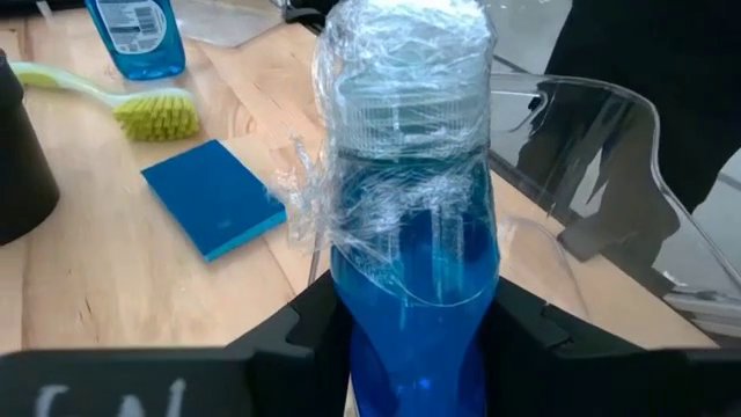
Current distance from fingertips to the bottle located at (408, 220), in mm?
Something like 43 mm.
